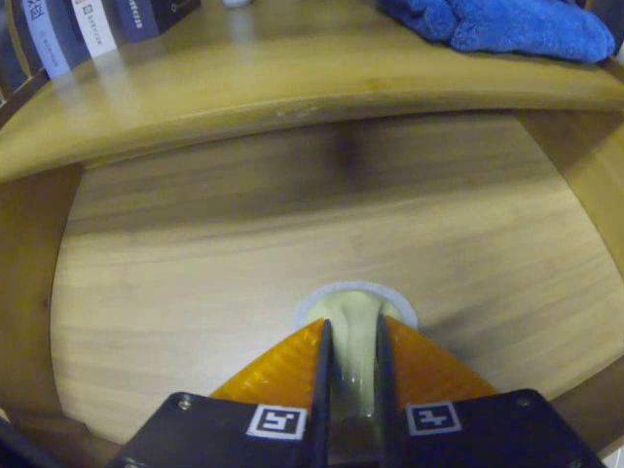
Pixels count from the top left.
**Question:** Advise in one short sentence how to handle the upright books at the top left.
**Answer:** Grip one book firmly by its sides and lift it out slowly so the others don't topple.

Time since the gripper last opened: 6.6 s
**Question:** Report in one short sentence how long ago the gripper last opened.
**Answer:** The gripper last opened 6.6 s ago.

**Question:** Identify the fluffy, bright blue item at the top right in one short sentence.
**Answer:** It looks like a folded or rolled towel.

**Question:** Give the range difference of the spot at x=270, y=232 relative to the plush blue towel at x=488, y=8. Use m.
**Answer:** Roughly 0.117 meters.

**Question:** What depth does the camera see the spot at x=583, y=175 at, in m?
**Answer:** Roughly 0.200 meters.

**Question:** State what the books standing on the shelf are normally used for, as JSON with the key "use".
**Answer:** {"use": "reading"}

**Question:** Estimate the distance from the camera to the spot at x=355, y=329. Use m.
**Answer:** Roughly 0.147 meters.

